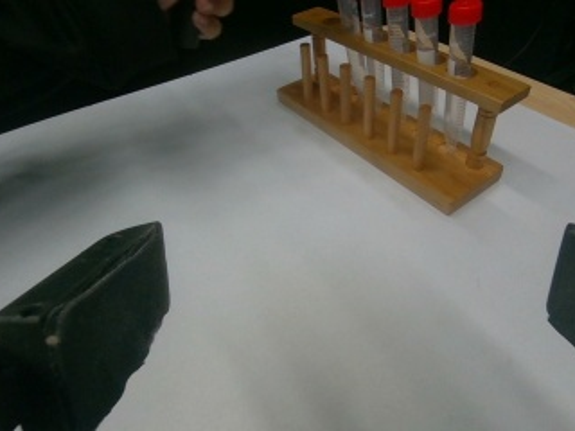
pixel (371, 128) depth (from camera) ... 13.5 inches.
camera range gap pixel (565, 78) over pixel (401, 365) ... 47.3 inches.
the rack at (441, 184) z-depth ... 11.8 inches.
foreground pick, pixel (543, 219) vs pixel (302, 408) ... Pixel (302, 408).
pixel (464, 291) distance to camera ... 9.8 inches.
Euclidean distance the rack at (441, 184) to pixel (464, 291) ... 3.6 inches.
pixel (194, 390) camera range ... 8.8 inches.
